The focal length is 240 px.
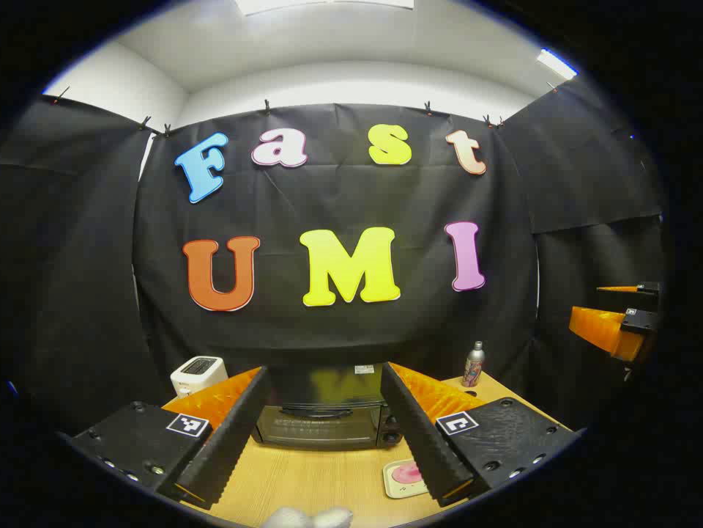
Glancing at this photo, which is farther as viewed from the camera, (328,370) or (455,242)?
(455,242)

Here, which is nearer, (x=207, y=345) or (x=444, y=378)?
(x=207, y=345)

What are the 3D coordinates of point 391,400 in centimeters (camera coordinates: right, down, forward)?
(2.6, 9.2, 11.7)

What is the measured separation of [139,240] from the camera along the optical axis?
60.0cm

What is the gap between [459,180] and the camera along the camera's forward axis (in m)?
0.831

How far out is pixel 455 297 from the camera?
77.4 cm

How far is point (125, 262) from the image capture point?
0.525 m

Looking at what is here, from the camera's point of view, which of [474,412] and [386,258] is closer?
[474,412]

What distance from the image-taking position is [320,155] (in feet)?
2.545

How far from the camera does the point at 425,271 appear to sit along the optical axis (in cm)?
77.5

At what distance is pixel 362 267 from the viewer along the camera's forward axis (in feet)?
2.478

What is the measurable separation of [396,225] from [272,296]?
49.5 centimetres

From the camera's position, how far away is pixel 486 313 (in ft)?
2.579

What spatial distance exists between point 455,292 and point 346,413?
61.5 centimetres

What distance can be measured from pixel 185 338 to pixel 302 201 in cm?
68.7

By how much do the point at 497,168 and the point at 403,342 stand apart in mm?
929

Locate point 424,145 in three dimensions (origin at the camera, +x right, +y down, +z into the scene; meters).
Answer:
(0.321, -0.565, 0.841)

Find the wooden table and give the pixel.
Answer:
(315, 477)
